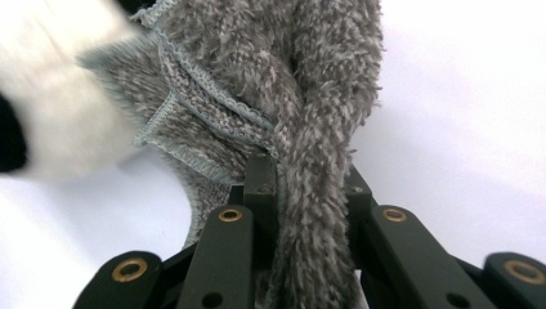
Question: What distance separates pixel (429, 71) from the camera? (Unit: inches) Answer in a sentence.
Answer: The distance between the lens and pixel (429, 71) is 6.2 in.

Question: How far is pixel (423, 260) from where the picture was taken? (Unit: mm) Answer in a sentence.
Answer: In camera coordinates, pixel (423, 260) has a depth of 55 mm.

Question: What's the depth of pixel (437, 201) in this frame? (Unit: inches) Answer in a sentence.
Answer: The distance from the camera to pixel (437, 201) is 5.5 in.

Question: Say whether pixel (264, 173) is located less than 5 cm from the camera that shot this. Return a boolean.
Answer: False

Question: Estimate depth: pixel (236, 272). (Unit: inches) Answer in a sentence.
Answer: The camera sees pixel (236, 272) at a depth of 2.1 in.

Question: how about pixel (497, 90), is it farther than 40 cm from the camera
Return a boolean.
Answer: False

